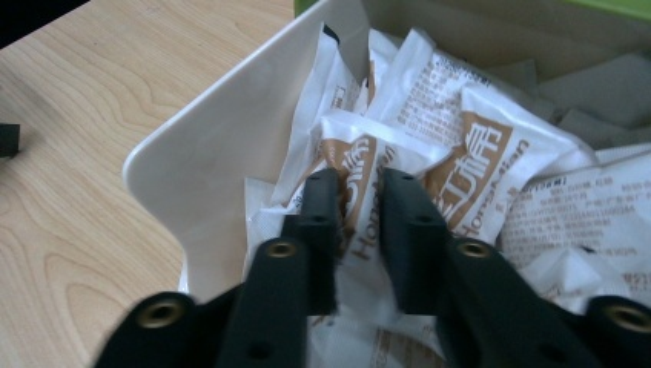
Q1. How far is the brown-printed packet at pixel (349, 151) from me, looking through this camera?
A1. Along the camera's viewing axis, the brown-printed packet at pixel (349, 151) is 95 millimetres out.

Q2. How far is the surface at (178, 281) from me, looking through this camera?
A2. Along the camera's viewing axis, the surface at (178, 281) is 183 millimetres out.

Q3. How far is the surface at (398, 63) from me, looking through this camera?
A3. Along the camera's viewing axis, the surface at (398, 63) is 120 millimetres out.

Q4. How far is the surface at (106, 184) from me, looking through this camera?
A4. Along the camera's viewing axis, the surface at (106, 184) is 225 millimetres out.

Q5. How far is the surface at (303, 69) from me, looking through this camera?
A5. Along the camera's viewing axis, the surface at (303, 69) is 111 millimetres out.

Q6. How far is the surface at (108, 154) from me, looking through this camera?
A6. Along the camera's viewing axis, the surface at (108, 154) is 241 millimetres out.

